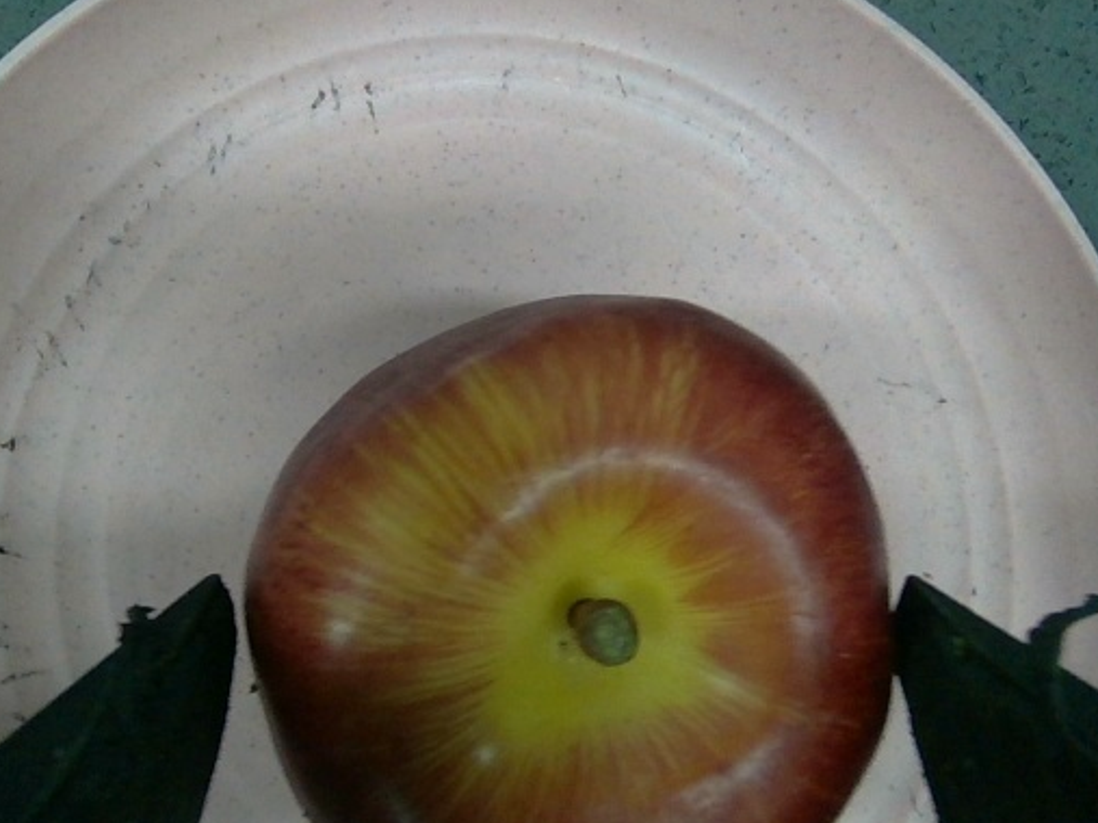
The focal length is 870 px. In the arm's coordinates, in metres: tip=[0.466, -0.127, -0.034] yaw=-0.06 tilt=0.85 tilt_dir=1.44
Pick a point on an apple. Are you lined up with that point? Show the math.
Apple: at (570, 611)
Where the gripper would land if lowered vertically: (558, 607)
Offset right in the image: about -0.002 m
Offset up in the image: about -0.003 m
Image right, in the arm's axes = (cos(yaw), sin(yaw)) = (cos(-0.06), sin(-0.06)) = (0.998, -0.060)
Image up, in the arm's axes = (-sin(yaw), cos(yaw)) = (0.060, 0.998)
Move = offset right * image right + offset up * image up = -0.002 * (0.998, -0.060) + (-0.003) * (0.060, 0.998) = (-0.002, -0.003) m
New position = tip + move = (0.466, -0.127) + (-0.002, -0.003) = (0.464, -0.130) m
Length of the move = sqrt((-0.002)^2 + (-0.003)^2) = 0.004 m
Lined up (within 0.02 m)? 0.004 < 0.02, so yes
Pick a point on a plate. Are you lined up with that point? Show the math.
Plate: at (310, 144)
Where the gripper would land if lowered vertically: (558, 607)
Offset right in the image: about -0.038 m
Offset up in the image: about 0.089 m
Image right, in the arm's axes = (cos(yaw), sin(yaw)) = (cos(-0.06), sin(-0.06)) = (0.998, -0.060)
Image up, in the arm's axes = (-sin(yaw), cos(yaw)) = (0.060, 0.998)
Move = offset right * image right + offset up * image up = -0.038 * (0.998, -0.060) + 0.089 * (0.060, 0.998) = (-0.033, 0.091) m
New position = tip + move = (0.466, -0.127) + (-0.033, 0.091) = (0.433, -0.036) m
Length of the move = sqrt((-0.033)^2 + 0.091^2) = 0.097 m
Lined up (within 0.02 m)? 0.097 >= 0.02, so no
